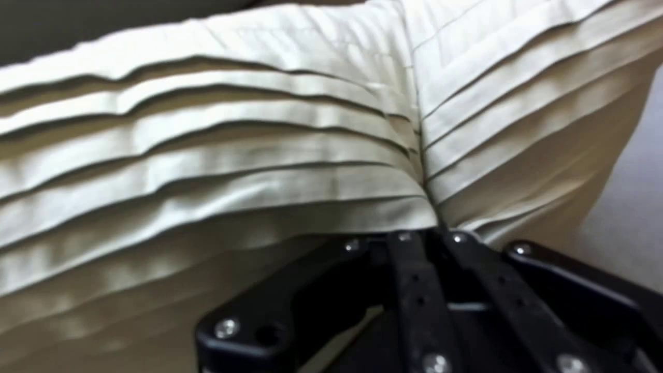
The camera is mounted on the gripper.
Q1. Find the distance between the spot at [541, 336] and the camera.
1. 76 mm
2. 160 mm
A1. 1

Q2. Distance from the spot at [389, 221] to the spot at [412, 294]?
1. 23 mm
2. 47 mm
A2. 2

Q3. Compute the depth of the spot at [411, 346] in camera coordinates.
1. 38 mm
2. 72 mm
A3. 2

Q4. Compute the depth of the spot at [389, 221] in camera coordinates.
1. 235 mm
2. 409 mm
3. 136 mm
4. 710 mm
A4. 3

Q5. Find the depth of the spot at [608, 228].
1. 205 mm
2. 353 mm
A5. 2

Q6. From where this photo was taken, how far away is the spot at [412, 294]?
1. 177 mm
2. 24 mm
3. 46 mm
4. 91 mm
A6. 4

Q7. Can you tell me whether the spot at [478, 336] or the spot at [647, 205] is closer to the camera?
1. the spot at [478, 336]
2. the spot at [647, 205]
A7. 1

